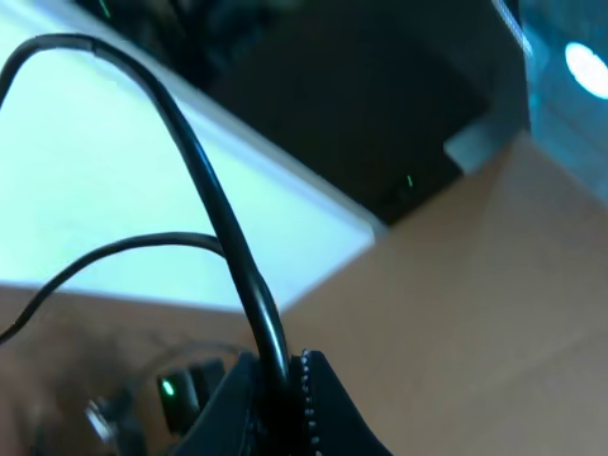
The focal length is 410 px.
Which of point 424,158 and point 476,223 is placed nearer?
point 476,223

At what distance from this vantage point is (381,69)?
2.725ft

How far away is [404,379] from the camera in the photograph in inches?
37.43

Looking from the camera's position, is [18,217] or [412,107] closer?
[18,217]

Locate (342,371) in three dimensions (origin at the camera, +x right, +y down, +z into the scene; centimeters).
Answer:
(9.5, 35.7, 102.8)

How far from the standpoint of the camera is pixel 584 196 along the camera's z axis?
0.85m

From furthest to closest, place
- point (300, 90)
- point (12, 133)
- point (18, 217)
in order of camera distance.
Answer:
point (300, 90), point (18, 217), point (12, 133)

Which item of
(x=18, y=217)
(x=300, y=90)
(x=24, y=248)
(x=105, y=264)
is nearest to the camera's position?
(x=18, y=217)

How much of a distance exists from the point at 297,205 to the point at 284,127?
179 millimetres

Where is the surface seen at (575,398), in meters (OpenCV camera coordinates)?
(0.510, 0.320, 0.794)

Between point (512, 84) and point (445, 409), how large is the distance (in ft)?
2.58

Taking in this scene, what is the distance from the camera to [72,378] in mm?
559

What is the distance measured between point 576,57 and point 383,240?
2950 mm

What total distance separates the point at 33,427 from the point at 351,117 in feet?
2.53

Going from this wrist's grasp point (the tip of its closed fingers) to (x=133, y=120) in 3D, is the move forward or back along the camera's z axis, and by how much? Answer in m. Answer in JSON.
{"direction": "forward", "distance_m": 0.365}

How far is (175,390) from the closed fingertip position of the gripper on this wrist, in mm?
349

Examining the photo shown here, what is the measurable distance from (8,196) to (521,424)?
0.95 metres

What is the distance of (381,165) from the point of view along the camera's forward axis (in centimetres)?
99.8

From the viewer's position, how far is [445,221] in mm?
978

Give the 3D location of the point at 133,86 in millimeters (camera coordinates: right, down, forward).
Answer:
(-182, -151, 428)

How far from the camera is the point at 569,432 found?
0.79m

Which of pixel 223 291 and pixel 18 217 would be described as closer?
pixel 18 217

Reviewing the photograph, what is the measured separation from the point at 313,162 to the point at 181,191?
39.3 centimetres

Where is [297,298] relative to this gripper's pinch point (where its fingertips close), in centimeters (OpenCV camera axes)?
(-1.4, 15.9, 103.9)

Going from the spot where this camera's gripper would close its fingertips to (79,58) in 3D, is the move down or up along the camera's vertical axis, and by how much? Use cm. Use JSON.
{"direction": "up", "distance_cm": 19.6}

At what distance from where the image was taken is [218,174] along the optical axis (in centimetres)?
59.9

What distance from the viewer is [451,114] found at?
1.04 meters
